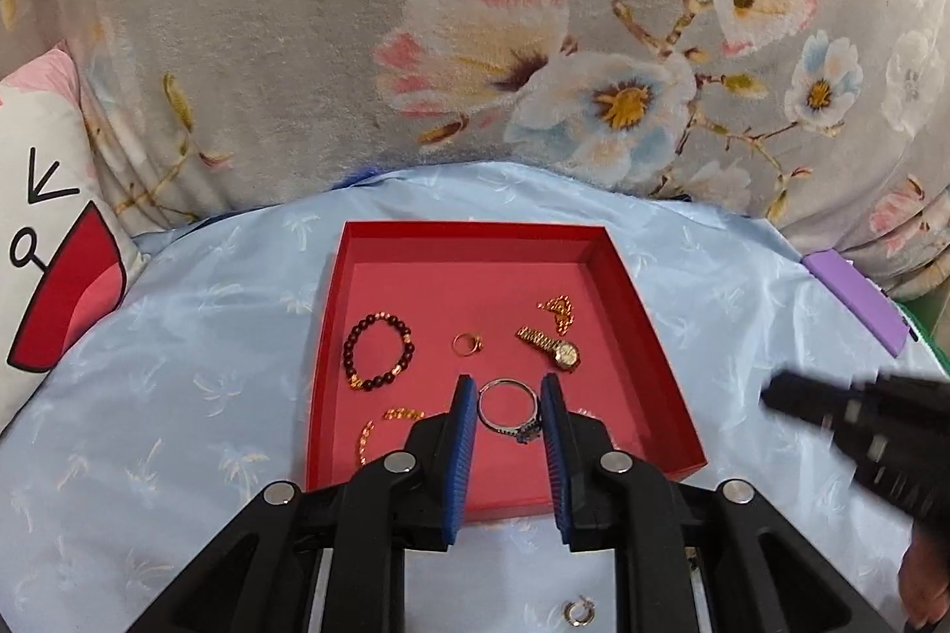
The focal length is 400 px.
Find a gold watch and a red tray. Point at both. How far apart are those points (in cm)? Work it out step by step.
Gold watch: at (551, 348), depth ≈ 31.9 cm
Red tray: at (645, 340), depth ≈ 30.3 cm
Offset in the image plane ≈ 7.4 cm
Depth offset = 31.9 − 30.3 = 1.6 cm
Total distance = √(offset in the image plane² + depth offset²) = √(7.4² + 1.6²) = 7.6 cm
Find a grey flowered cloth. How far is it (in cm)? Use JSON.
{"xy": [258, 19], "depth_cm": 25.1}
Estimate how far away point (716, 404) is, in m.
0.310
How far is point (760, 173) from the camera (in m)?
0.495
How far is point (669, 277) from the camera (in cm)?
41.0
